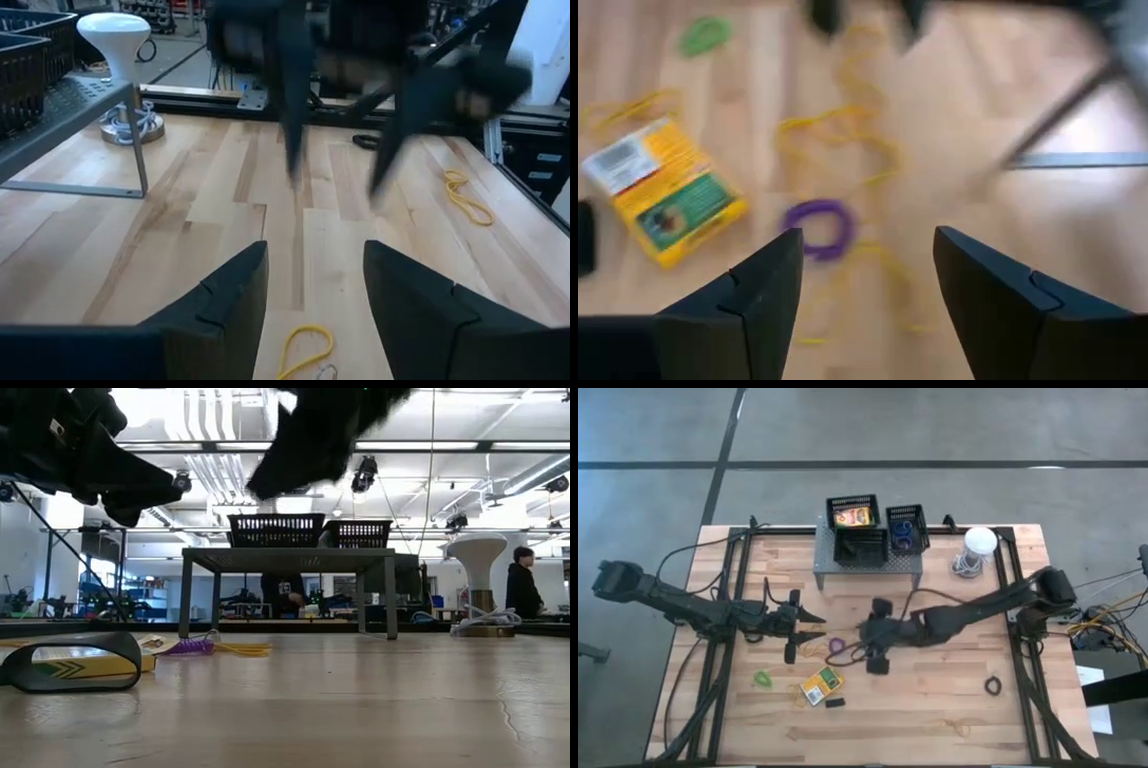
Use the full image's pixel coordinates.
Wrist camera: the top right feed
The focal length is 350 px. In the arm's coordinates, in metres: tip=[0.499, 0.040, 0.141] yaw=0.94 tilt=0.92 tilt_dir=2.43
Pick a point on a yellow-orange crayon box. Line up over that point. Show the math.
Yellow-orange crayon box: pixel (665, 190)
Where the gripper would land: (837, 327)
Offset right in the picture ≈ -0.126 m
Offset up in the picture ≈ 0.086 m
Picture right, in the arm's axes = (cos(yaw), sin(yaw)) = (cos(0.94), sin(0.94)) = (0.590, 0.808)
Picture up, in the arm's axes = (-sin(yaw), cos(yaw)) = (-0.808, 0.590)
Move = offset right * picture right + offset up * picture up = -0.126 * (0.590, 0.808) + 0.086 * (-0.808, 0.590) = (-0.144, -0.051) m
New position = tip + move = (0.499, 0.040) + (-0.144, -0.051) = (0.355, -0.011) m
Distance to move = sqrt((-0.144)^2 + (-0.051)^2) = 0.153 m
Already lined up (within 0.02 m)? 0.153 >= 0.02, so no
